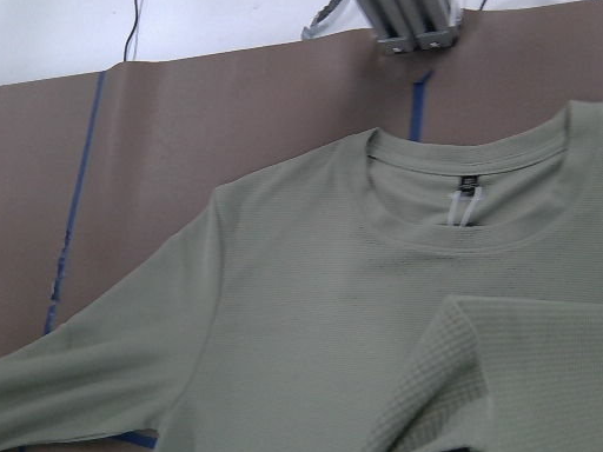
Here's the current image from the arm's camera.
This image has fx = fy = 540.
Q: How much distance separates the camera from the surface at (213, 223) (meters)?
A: 0.518 m.
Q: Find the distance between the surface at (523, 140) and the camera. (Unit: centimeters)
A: 41.3 cm.
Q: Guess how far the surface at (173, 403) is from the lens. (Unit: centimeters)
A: 48.6 cm.
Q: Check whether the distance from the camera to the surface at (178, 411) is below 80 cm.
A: Yes.
